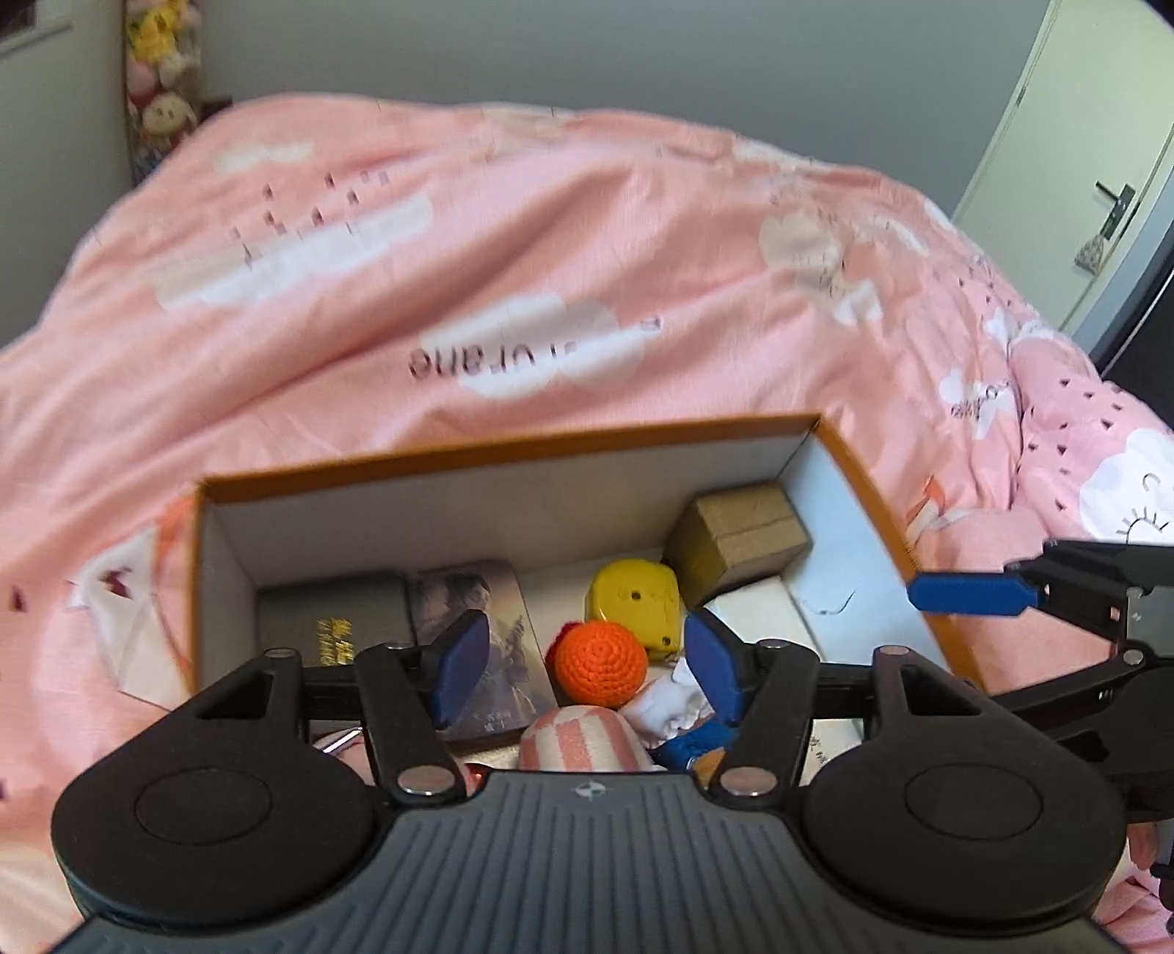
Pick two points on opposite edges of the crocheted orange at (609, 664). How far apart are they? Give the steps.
Real size ~ 4.3 cm
Endpoints: (554, 657), (646, 670)
Size in pixels = sqrt((646 - 554)**2 + (670 - 657)**2) = 93 px
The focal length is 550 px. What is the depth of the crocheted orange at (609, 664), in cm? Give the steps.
Distance from the camera = focal length * real size / size in pixels = 550 * 4.3 / 93 = 25.4 cm
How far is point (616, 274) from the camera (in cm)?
38.9
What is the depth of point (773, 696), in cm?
8.2
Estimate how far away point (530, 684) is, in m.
0.25
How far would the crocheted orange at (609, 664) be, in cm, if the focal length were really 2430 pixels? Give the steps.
Distance from the camera = focal length * real size / size in pixels = 2430 * 4.3 / 93 = 112.4 cm
